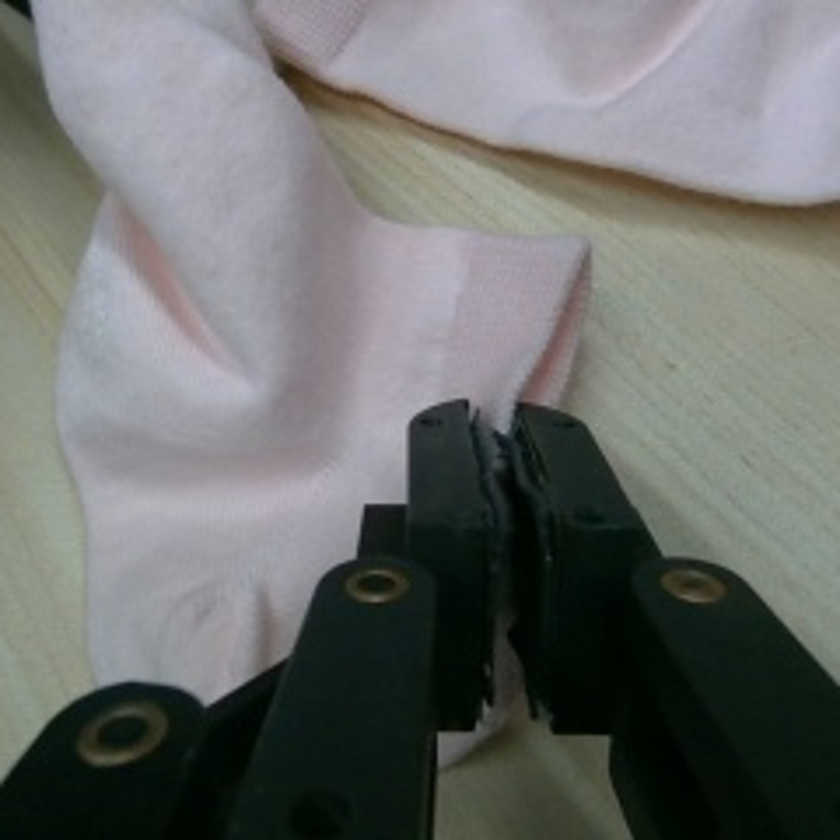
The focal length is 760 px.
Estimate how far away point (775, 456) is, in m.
0.113
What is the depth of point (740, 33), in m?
0.124
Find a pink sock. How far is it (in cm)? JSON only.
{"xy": [281, 320], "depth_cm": 9.8}
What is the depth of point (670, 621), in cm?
6.5
